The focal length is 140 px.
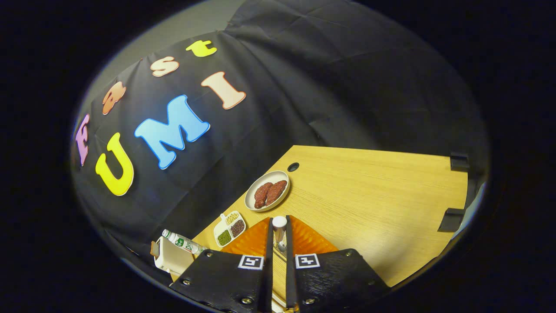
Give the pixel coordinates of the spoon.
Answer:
[282,246]

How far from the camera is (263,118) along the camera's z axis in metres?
0.84

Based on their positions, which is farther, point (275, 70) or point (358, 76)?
point (275, 70)

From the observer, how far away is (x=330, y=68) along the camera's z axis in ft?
1.80

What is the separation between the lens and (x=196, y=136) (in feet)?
2.08

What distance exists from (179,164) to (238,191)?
0.38 m

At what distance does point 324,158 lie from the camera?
54.9cm

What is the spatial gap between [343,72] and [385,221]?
729 mm

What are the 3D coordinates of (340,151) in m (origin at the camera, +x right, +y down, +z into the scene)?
(0.226, -0.049, 0.517)

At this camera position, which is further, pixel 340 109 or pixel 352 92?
pixel 340 109

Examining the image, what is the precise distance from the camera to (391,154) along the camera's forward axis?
0.33 meters

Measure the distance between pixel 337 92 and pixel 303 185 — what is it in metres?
0.60

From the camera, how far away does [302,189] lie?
18.20 inches

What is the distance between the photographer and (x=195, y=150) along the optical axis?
0.63 m

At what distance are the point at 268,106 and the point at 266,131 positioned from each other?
190 mm

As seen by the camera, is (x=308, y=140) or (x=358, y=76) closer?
(x=358, y=76)

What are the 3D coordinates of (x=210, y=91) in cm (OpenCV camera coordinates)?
(-41.1, -46.7, 64.4)

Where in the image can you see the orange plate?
[310,241]

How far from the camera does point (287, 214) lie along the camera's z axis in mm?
399
